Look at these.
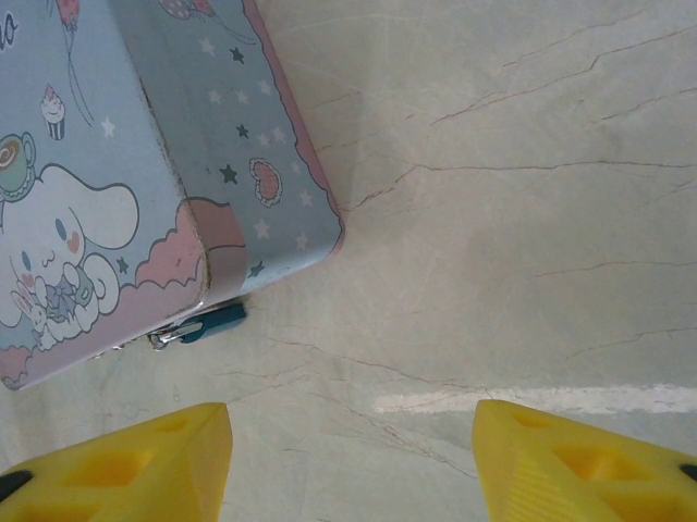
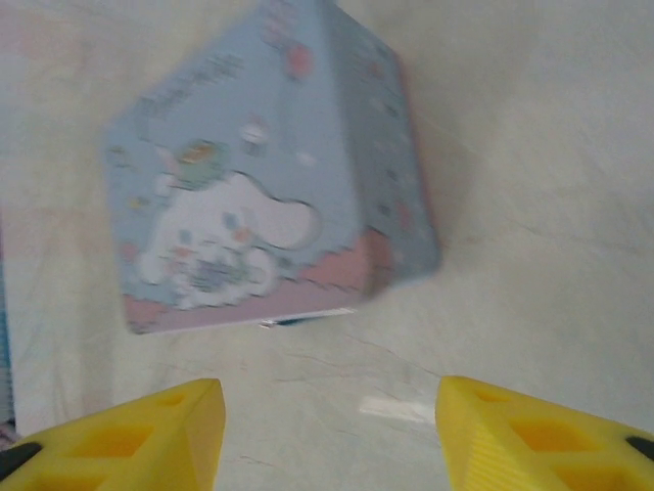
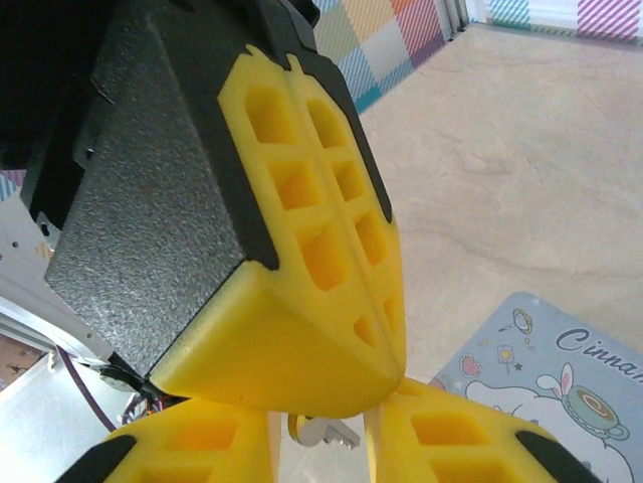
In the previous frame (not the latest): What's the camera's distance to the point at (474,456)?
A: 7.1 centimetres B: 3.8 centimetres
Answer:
A: 7.1 centimetres
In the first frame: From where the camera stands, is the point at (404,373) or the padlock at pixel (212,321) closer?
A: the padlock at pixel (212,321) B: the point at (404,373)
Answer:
B: the point at (404,373)
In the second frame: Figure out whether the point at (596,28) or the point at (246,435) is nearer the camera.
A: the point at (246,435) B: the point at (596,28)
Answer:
B: the point at (596,28)
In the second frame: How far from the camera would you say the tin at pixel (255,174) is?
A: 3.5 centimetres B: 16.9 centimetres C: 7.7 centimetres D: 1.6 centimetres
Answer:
B: 16.9 centimetres
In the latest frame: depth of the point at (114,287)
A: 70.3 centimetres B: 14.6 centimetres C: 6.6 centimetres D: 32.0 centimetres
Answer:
C: 6.6 centimetres
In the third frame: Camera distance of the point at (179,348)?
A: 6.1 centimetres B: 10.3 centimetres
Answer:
A: 6.1 centimetres
